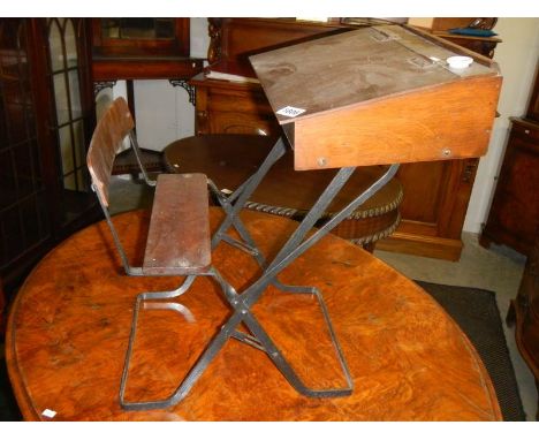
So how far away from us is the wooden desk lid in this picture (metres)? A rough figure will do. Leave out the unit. 1.4
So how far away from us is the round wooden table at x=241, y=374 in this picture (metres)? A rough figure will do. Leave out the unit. 1.6
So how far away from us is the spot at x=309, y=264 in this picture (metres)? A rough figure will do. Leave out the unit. 2.1
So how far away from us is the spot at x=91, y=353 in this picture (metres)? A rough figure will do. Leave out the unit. 1.7
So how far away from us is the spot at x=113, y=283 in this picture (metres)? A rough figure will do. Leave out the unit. 1.9
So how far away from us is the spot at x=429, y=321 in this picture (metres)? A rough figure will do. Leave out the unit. 1.8
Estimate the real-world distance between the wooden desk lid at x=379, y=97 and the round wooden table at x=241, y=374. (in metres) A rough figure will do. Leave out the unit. 0.6
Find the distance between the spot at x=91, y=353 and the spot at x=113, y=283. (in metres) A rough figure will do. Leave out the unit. 0.3
